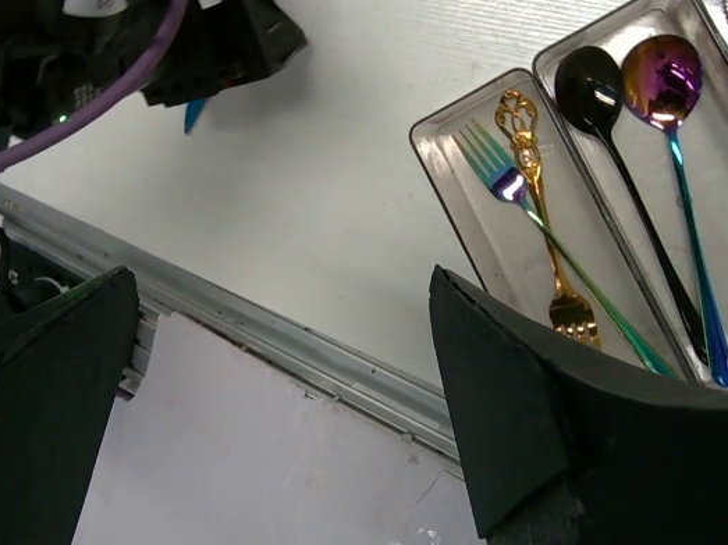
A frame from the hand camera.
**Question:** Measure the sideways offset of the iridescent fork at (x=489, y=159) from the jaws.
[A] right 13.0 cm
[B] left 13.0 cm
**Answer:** [A]

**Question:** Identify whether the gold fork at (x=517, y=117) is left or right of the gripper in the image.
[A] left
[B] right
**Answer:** [B]

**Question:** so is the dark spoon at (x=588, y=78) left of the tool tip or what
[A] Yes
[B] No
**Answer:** [B]

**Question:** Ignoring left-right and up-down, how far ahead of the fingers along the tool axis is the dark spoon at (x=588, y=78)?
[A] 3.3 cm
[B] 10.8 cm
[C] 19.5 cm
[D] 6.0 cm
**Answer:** [C]

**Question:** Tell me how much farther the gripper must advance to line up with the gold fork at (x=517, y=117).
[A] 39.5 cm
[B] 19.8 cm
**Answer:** [B]

